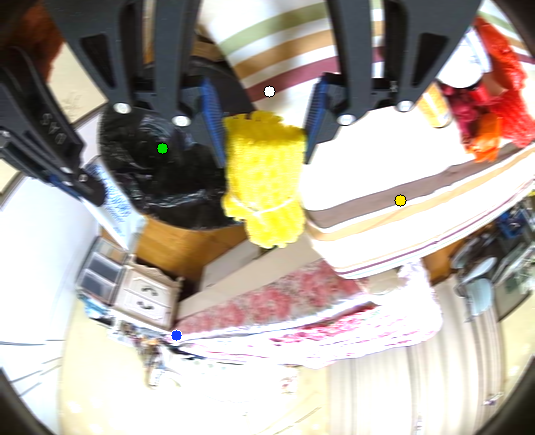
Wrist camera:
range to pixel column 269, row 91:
12.8 centimeters
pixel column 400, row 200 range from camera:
18.9 centimeters
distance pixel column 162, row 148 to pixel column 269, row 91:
28.6 centimeters
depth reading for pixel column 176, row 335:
123.0 centimeters
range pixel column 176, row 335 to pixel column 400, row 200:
163.3 centimeters
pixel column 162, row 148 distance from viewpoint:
33.7 centimeters
